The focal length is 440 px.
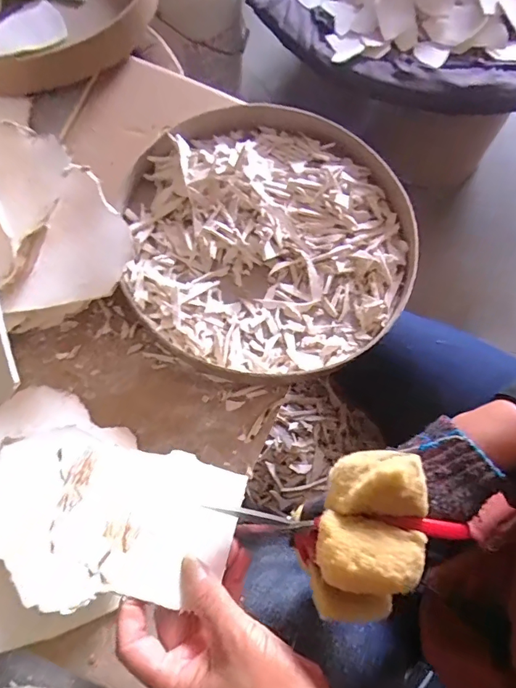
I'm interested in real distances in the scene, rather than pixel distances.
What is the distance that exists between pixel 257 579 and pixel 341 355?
227 millimetres

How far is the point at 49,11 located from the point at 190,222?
339 millimetres

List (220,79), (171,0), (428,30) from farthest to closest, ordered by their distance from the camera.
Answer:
1. (220,79)
2. (171,0)
3. (428,30)

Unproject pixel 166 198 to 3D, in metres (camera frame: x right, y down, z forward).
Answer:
(-0.095, -0.151, 0.465)

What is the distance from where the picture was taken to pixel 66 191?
40.1 cm

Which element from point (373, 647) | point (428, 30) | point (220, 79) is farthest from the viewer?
point (220, 79)

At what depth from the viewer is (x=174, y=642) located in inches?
10.66

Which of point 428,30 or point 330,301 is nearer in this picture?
point 330,301

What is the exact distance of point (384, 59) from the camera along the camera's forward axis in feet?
2.661

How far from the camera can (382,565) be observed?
0.769 feet

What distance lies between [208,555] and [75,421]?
0.186 meters

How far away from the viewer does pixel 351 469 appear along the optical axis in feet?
0.876

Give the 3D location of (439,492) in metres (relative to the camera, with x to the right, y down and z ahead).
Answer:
(0.110, 0.091, 0.268)

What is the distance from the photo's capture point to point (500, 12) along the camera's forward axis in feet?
2.480

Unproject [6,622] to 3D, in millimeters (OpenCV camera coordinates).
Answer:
(-203, 226, 358)

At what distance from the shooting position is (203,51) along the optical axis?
3.320ft

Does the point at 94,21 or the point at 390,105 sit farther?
the point at 390,105

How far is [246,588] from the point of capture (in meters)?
0.410

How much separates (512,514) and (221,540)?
8.53 inches

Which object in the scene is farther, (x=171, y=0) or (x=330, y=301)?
(x=171, y=0)

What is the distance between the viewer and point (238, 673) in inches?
9.21

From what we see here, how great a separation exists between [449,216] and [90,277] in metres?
0.966

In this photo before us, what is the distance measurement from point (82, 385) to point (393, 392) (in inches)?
15.61
